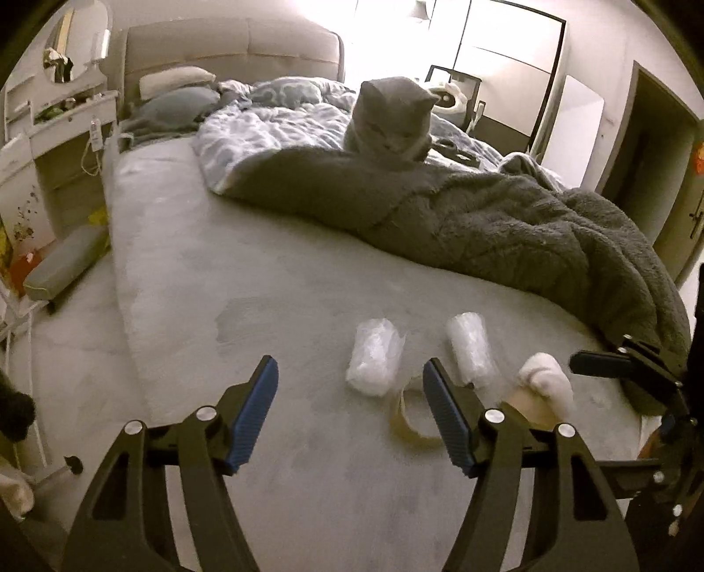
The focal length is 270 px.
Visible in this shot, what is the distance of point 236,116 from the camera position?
2.219 ft

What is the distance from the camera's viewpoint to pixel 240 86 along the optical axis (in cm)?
91.4

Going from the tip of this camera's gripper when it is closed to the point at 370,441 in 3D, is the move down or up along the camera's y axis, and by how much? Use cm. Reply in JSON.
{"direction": "down", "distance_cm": 6.8}

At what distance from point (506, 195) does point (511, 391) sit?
341 mm

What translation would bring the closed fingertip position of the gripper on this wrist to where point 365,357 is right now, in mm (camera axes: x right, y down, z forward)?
(12, 13, 64)

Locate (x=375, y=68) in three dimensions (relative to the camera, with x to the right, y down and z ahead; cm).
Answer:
(21.7, -188.7, 171.0)

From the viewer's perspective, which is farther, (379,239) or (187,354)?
(379,239)

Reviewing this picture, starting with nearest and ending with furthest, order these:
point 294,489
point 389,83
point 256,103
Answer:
1. point 294,489
2. point 389,83
3. point 256,103

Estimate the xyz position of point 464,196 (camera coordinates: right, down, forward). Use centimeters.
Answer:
(17.5, -14.4, 36.6)

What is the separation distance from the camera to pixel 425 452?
16.1 centimetres

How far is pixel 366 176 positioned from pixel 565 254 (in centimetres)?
27.6

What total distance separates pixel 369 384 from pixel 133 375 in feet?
0.656

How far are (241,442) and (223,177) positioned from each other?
0.377 meters

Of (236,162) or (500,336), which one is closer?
(500,336)

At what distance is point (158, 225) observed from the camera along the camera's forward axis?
30.1cm

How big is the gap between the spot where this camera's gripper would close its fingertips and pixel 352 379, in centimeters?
6.5

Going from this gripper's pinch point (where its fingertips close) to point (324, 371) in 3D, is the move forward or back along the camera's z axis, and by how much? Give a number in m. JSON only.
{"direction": "forward", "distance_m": 0.071}

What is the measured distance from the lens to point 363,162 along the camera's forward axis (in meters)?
0.314

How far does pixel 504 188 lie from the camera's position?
1.297ft

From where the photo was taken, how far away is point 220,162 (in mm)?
394

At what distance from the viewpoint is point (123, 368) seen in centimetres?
16.9

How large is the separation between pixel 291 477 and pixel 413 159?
42.7 centimetres

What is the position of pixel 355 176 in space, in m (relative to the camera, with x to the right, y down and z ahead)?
(0.007, -0.135, 0.298)

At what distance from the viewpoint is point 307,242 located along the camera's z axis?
0.313 m

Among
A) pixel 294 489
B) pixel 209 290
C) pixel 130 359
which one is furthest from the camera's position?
pixel 209 290

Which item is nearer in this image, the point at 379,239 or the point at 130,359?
the point at 130,359
